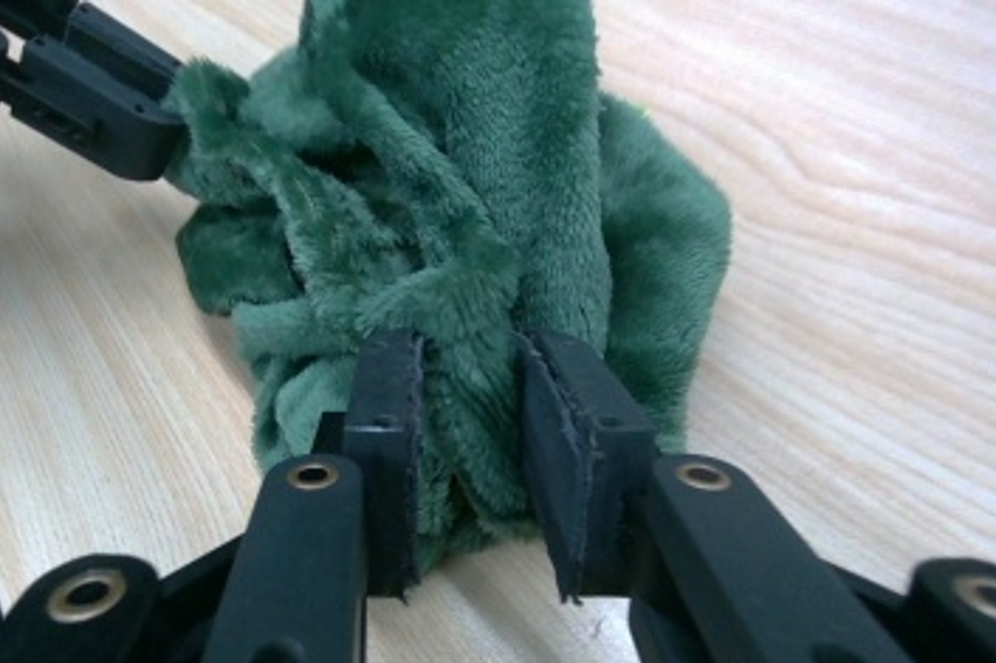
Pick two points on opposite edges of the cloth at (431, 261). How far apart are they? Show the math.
Actual size ~ 11.3 cm
Opposite edges: (239, 337), (689, 161)
Size in pixels = sqrt((689 - 239)**2 + (337 - 161)**2) = 483 px
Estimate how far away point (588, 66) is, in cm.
12.3
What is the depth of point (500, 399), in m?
0.10
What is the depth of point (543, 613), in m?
0.13
